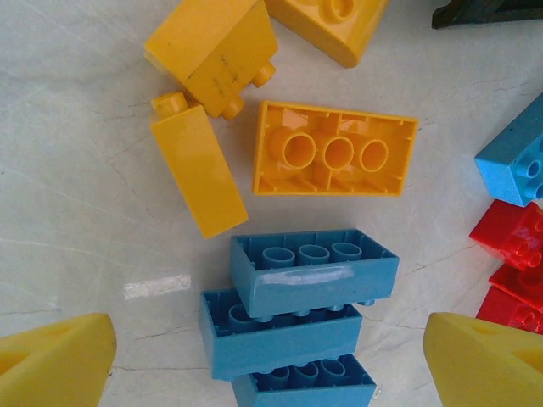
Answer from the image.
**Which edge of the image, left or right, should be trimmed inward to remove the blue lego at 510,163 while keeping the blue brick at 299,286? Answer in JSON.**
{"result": "right"}

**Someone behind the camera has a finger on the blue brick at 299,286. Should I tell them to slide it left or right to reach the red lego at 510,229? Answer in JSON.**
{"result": "right"}

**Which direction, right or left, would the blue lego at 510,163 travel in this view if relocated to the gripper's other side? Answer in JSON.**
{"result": "left"}

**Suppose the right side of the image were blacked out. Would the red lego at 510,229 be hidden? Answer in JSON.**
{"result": "yes"}

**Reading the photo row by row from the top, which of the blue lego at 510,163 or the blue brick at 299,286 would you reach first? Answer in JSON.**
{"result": "the blue lego"}

